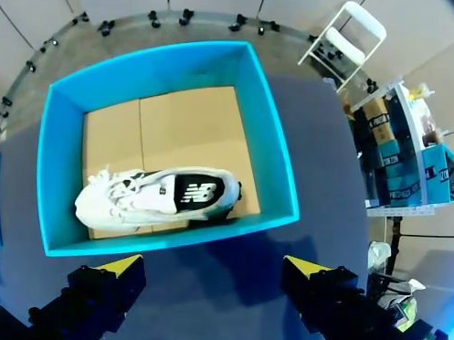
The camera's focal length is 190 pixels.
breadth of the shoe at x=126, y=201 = 7.4 centimetres
